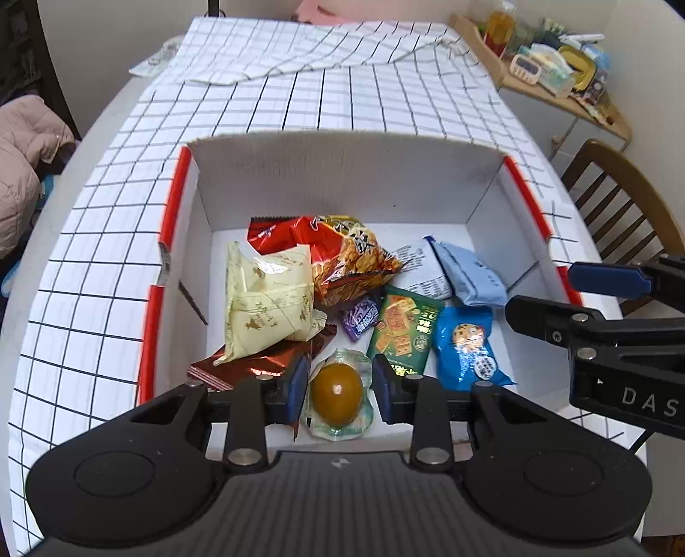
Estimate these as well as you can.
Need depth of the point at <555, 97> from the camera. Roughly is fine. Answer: 59 cm.
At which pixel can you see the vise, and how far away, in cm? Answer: Not in frame.
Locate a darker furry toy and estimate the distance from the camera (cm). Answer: Not in this picture.
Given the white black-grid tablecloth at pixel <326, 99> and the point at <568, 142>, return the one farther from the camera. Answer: The point at <568, 142>.
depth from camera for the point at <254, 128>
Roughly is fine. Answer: 39 cm.
